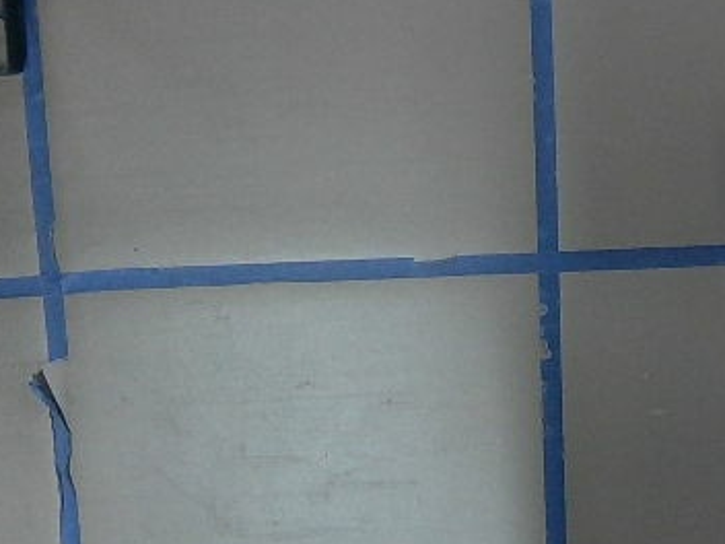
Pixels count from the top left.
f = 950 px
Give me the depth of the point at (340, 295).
Roughly 46 centimetres.

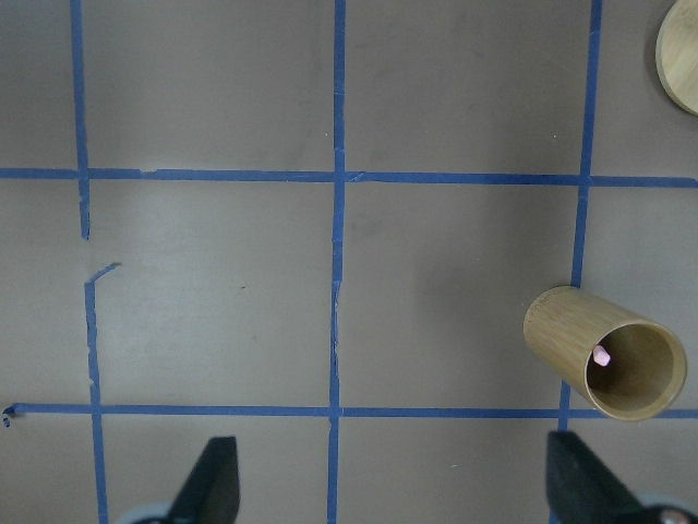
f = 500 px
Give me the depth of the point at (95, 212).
Roughly 49 centimetres.

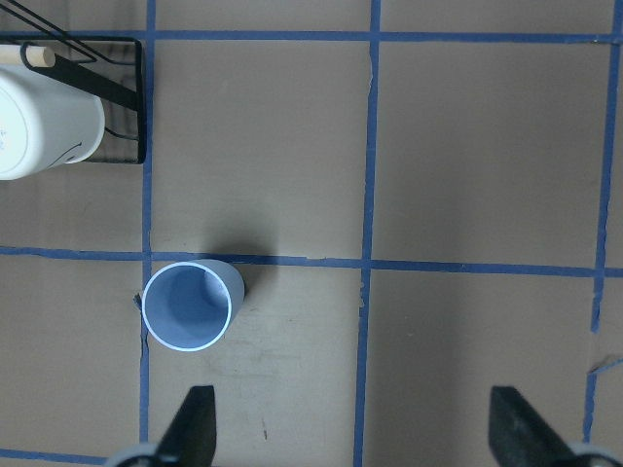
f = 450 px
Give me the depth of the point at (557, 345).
Roughly 47 centimetres.

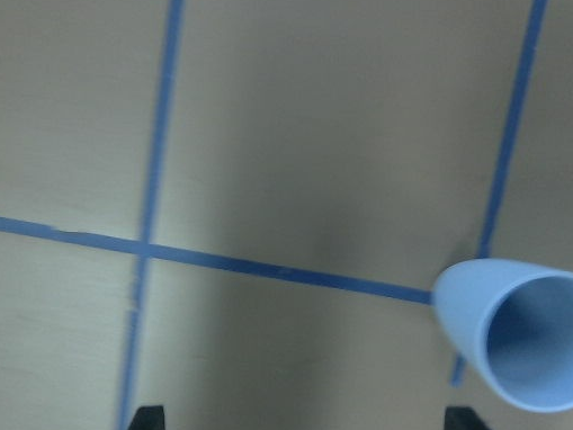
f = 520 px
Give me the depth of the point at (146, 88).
Roughly 41 centimetres.

